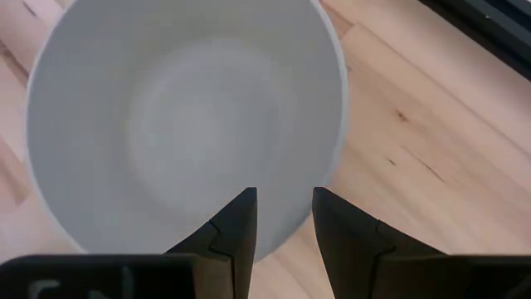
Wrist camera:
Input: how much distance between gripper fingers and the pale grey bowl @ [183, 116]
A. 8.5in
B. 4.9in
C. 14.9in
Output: B
